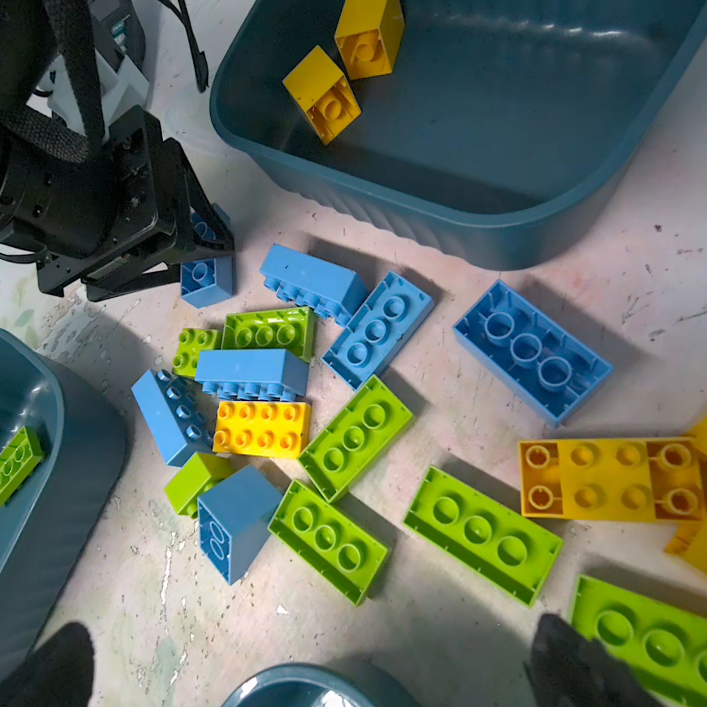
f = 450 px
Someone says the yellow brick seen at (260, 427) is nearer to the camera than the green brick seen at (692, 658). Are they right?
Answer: no
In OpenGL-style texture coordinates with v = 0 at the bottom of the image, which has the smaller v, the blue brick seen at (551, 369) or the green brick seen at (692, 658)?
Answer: the green brick
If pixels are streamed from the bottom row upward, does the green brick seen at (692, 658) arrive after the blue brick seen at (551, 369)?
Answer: no
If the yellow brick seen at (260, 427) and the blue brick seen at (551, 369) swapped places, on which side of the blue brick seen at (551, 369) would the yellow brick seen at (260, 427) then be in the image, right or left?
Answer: right
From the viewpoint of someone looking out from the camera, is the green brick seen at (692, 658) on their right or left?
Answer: right
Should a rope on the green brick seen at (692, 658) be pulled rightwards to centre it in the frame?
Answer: no
